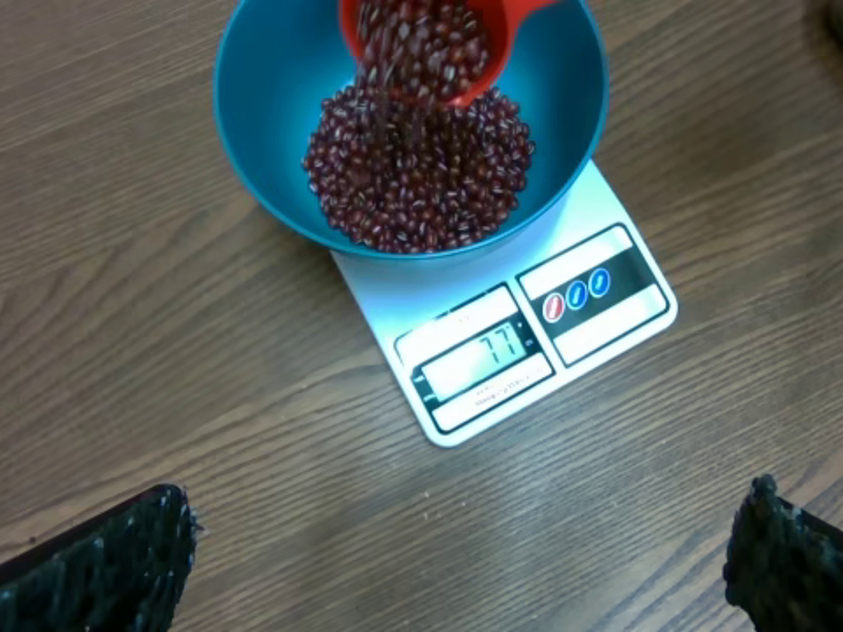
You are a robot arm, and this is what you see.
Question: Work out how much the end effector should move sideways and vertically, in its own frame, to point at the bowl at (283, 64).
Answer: 9.2 cm to the left, then 6.2 cm up

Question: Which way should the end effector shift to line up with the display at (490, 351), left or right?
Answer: Right

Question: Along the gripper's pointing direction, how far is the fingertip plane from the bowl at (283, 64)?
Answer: 23.4 cm

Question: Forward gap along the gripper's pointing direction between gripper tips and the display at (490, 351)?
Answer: 19.0 cm

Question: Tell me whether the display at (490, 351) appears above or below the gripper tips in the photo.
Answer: Above

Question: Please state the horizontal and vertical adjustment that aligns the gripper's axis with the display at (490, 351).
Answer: 1.0 cm to the right, then 7.5 cm down

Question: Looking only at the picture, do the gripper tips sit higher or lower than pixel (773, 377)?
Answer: Lower

